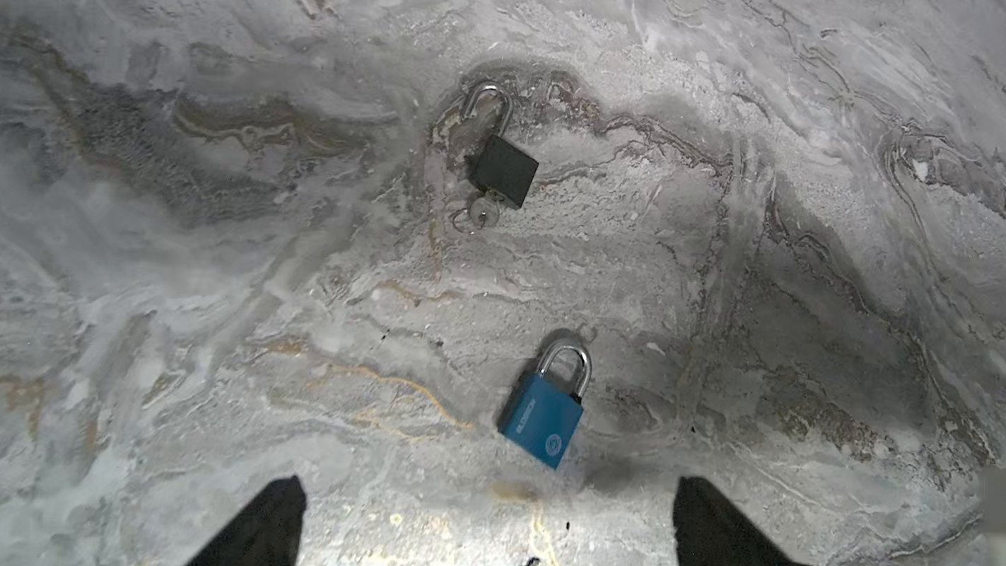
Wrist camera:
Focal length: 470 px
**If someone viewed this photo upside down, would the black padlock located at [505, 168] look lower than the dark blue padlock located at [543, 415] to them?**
Yes

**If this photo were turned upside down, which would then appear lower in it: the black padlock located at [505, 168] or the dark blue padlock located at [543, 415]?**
The black padlock

